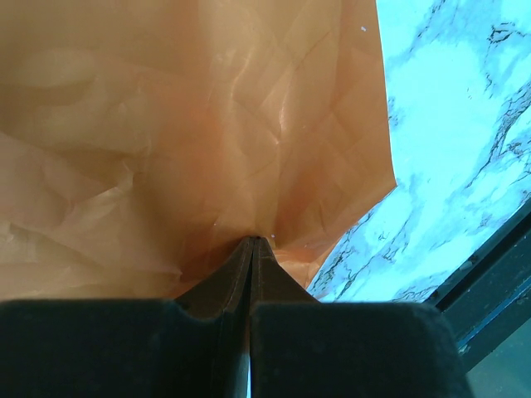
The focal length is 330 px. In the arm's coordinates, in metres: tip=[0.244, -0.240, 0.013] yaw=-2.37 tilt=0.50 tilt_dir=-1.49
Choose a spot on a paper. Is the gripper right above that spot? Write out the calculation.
Paper: at (172, 130)
Going straight down, the gripper lands at: (253, 243)
Offset right in the picture ≈ -0.029 m
Offset up in the picture ≈ 0.056 m
Picture right, in the arm's axes = (cos(yaw), sin(yaw)) = (cos(-2.37), sin(-2.37)) = (-0.717, -0.697)
Picture up, in the arm's axes = (-sin(yaw), cos(yaw)) = (0.697, -0.717)
Move = offset right · picture right + offset up · picture up = -0.029 · (-0.717, -0.697) + 0.056 · (0.697, -0.717) = (0.060, -0.020) m
Target = tip + move = (0.244, -0.240) + (0.060, -0.020) = (0.304, -0.260) m
Length of the move = √(0.060² + (-0.020)²) = 0.063 m
Lined up (within 0.02 m)? 0.063 ≥ 0.02, so no
